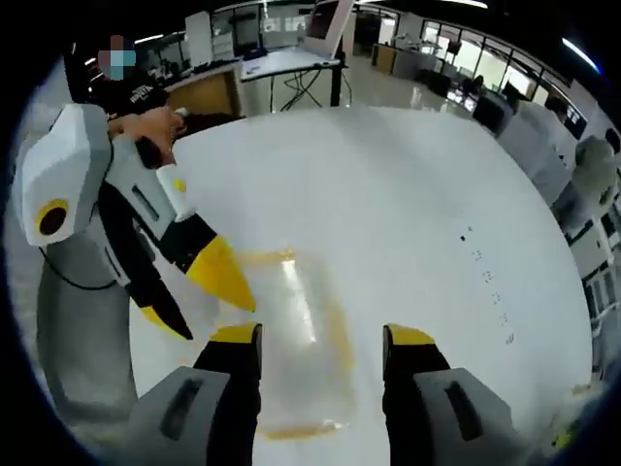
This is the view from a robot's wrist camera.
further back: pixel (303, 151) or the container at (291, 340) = pixel (303, 151)
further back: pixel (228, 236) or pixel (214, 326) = pixel (228, 236)
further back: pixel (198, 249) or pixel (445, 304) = pixel (445, 304)
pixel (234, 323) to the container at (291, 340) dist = 8 cm
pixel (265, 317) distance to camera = 23 cm
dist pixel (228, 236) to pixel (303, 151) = 23 cm
